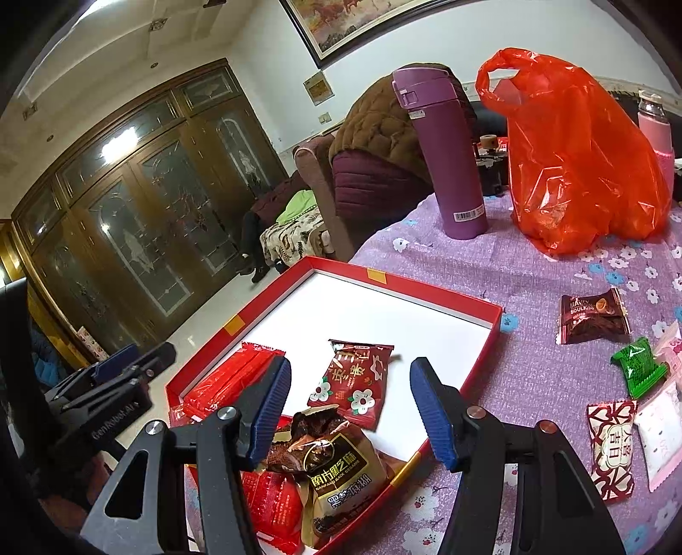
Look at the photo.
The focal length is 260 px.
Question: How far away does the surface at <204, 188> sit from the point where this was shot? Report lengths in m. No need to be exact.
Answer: 2.37 m

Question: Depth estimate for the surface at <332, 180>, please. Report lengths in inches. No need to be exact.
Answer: 46 in

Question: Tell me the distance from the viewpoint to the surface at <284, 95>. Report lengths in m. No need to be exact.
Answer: 2.11 m

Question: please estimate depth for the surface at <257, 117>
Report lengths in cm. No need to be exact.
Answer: 256 cm

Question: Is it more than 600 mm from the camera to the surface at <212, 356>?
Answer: No

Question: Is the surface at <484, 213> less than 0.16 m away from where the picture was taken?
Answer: No

